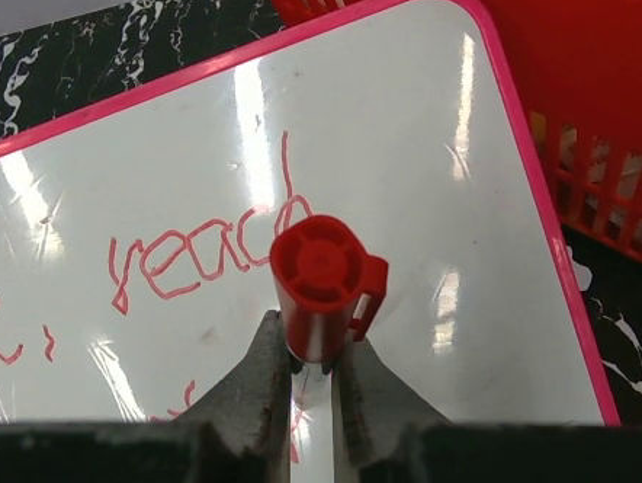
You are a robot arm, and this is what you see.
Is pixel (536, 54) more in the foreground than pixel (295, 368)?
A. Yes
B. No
B
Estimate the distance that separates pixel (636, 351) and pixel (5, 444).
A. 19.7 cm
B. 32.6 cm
B
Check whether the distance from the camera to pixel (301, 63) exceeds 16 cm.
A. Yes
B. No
A
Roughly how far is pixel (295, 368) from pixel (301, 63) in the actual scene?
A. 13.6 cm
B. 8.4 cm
A
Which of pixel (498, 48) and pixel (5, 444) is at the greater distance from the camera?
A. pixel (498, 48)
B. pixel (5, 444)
A
